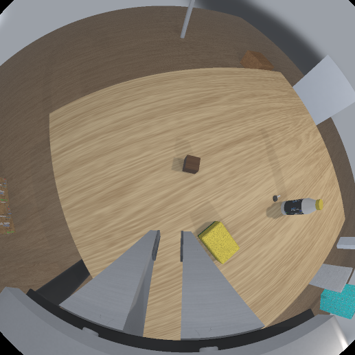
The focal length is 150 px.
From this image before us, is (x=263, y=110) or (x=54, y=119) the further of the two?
(x=263, y=110)

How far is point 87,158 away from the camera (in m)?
0.337

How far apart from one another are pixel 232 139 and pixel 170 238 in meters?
0.329

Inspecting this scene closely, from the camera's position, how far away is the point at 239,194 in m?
0.388

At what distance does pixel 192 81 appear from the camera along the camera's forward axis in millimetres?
446

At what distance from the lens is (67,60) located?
1194mm

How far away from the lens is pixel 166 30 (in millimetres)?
1597

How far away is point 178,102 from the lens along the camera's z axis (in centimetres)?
41.5

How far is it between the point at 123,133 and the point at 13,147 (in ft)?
5.657

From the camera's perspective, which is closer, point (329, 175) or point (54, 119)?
point (54, 119)

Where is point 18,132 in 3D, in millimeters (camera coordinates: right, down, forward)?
(-1779, -479, 926)

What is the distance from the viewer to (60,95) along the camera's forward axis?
1.094m

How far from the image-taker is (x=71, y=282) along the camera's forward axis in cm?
36.6

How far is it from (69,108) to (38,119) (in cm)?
134.4

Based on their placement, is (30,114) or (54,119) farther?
(30,114)

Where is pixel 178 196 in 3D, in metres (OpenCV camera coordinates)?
(0.003, 0.045, 0.359)

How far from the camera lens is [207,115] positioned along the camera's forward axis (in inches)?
16.62

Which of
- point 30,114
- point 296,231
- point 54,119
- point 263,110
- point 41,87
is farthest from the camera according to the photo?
point 41,87

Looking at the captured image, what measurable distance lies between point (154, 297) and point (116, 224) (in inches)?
8.42

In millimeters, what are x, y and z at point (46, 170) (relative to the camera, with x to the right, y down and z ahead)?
(-1140, -49, 950)

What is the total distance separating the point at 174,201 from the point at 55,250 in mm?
1239

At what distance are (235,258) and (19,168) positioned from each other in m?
1.831

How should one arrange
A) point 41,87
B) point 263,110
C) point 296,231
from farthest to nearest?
1. point 41,87
2. point 263,110
3. point 296,231
